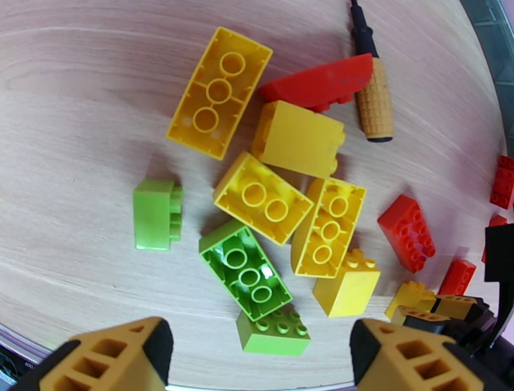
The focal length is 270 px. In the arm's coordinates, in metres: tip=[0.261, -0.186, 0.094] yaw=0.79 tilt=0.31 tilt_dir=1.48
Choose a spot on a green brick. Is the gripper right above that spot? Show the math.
Green brick: at (243, 269)
Where the gripper would land: (234, 253)
Offset right in the picture ≈ 0.004 m
Offset up in the picture ≈ -0.011 m
Picture right, in the arm's axes = (cos(yaw), sin(yaw)) = (cos(0.79), sin(0.79)) = (0.704, 0.710)
Picture up, in the arm's axes = (-sin(yaw), cos(yaw)) = (-0.710, 0.704)
Move = offset right · picture right + offset up · picture up = 0.004 · (0.704, 0.710) + (-0.011) · (-0.710, 0.704) = (0.011, -0.005) m
Goal = tip + move = (0.261, -0.186) + (0.011, -0.005) = (0.272, -0.191) m
Length of the move = √(0.011² + (-0.005)²) = 0.012 m
Lined up (within 0.02 m)? 0.012 < 0.02, so yes
